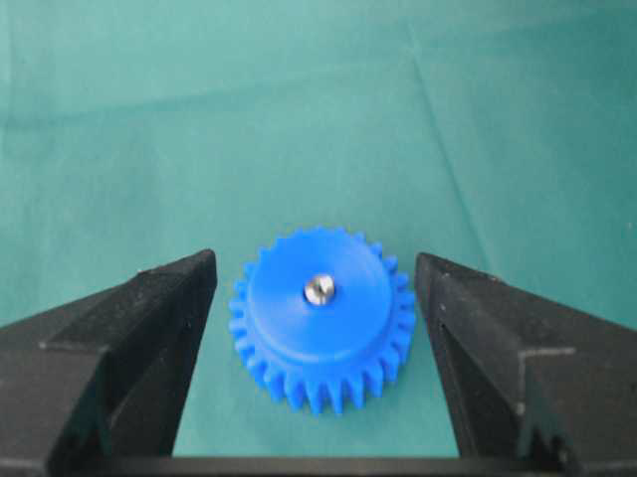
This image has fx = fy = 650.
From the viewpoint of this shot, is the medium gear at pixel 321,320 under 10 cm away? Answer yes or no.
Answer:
No
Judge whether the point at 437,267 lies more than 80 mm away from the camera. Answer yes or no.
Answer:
Yes
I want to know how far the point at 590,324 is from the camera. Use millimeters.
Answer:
Approximately 106 mm
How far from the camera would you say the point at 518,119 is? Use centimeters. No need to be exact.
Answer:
Approximately 35 cm
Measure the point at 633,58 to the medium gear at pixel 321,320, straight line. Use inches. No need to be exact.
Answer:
Approximately 10 in
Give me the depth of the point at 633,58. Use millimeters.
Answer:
Approximately 367 mm
